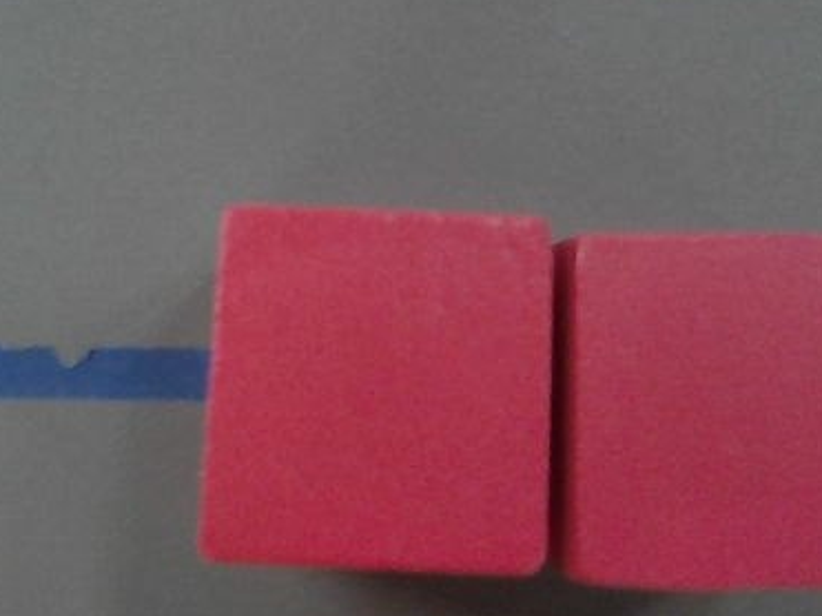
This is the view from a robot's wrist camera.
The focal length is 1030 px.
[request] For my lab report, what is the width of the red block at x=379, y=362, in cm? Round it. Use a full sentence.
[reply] The estimated width of the red block at x=379, y=362 is 5 centimeters.
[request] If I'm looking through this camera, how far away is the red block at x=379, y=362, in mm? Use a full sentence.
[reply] The distance between the lens and the red block at x=379, y=362 is 148 millimeters.
